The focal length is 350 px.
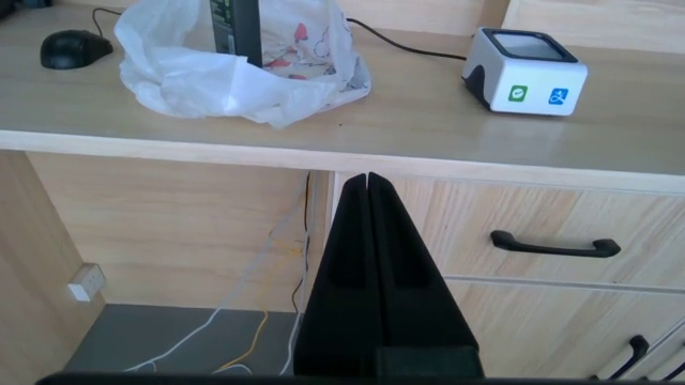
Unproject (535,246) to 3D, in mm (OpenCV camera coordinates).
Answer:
(193, 47, 332)

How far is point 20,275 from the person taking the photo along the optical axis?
89.2 centimetres

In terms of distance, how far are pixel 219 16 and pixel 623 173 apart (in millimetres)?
445

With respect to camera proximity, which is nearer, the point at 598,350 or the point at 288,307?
the point at 598,350

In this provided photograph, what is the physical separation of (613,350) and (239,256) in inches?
35.78

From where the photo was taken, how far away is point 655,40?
550mm

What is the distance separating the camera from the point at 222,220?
0.993 m

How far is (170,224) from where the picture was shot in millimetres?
1003

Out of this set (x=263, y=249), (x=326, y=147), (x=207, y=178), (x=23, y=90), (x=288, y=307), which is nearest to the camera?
(x=326, y=147)

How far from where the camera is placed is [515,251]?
0.351m

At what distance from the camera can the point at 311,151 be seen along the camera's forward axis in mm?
290

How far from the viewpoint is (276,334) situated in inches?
45.93

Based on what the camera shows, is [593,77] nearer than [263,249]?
Yes

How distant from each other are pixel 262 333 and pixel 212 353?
16.5 centimetres

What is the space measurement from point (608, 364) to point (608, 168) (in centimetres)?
35.0

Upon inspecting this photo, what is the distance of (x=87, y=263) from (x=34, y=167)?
35.0 cm

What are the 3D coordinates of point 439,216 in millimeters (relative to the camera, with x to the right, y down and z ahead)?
(97, 18, 326)

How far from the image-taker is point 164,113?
0.327m

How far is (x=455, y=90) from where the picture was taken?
40.2 centimetres

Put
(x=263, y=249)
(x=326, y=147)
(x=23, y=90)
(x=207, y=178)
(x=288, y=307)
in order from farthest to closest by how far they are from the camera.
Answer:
(x=288, y=307) > (x=263, y=249) > (x=207, y=178) > (x=23, y=90) > (x=326, y=147)

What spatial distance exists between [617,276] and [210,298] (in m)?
1.135

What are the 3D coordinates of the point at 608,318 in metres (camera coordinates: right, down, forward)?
(0.333, 0.147, 0.416)
